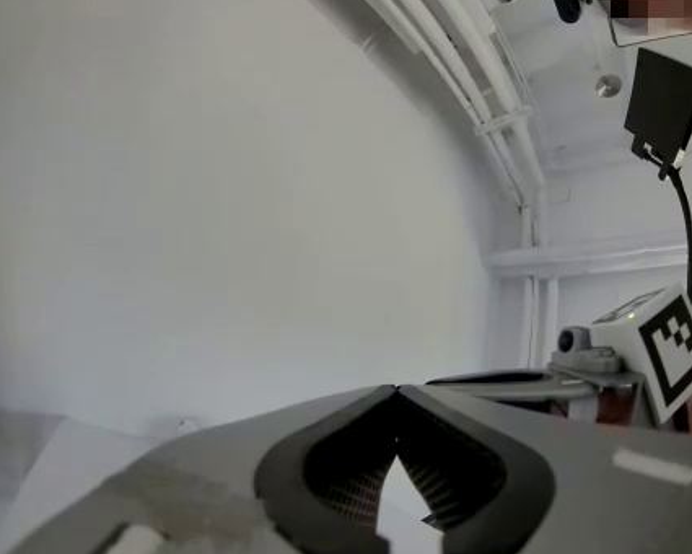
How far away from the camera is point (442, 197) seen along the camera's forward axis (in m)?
1.456

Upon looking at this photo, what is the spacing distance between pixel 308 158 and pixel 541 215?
1871 millimetres

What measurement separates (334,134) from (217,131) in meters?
0.488

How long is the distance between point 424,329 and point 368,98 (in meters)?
1.294

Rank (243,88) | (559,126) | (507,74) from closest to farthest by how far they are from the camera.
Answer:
1. (243,88)
2. (507,74)
3. (559,126)

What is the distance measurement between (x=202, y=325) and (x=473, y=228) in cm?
177.6

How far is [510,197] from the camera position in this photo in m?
1.924

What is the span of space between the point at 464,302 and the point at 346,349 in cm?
100.3

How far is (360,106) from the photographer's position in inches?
42.11

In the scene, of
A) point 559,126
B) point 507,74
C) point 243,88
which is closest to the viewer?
point 243,88

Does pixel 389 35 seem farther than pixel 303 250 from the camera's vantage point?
Yes

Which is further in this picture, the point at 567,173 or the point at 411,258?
the point at 567,173

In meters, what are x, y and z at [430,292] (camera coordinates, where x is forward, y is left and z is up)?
(1.346, -0.480, -0.093)

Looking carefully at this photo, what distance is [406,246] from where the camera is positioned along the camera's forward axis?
1.232 m

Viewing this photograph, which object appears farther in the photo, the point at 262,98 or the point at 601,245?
the point at 601,245

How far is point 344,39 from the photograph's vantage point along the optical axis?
3.281 ft

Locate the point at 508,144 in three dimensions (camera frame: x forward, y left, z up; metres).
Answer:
(1.474, -1.232, 1.028)

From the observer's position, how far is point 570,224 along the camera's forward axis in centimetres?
153.9

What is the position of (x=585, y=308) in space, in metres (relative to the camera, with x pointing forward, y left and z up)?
(1.387, -1.849, -0.294)

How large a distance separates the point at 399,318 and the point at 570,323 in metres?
1.505

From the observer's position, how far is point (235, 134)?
74.4 centimetres

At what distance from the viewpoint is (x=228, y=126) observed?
729 millimetres

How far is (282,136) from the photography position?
844mm
